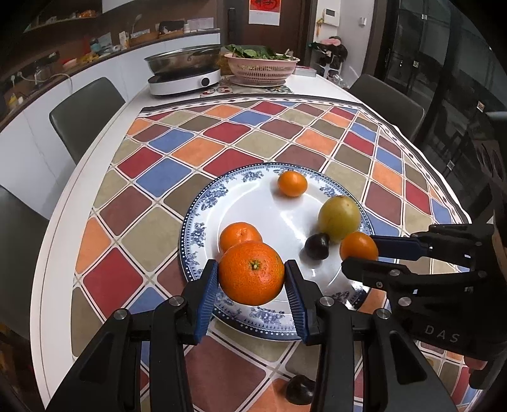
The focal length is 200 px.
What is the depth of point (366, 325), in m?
0.061
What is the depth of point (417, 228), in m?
0.220
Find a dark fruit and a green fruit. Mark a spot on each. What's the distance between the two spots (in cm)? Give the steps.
Dark fruit: pixel (317, 243), depth ≈ 18.0 cm
Green fruit: pixel (338, 215), depth ≈ 17.7 cm
Offset in the image plane ≈ 3.5 cm
Depth offset = 18.0 - 17.7 = 0.3 cm
Straight-line distance = √(offset in the image plane² + depth offset²) = √(3.5² + 0.3²) = 3.5 cm
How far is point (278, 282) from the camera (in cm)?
10.6
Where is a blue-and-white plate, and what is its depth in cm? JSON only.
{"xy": [243, 195], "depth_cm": 23.8}
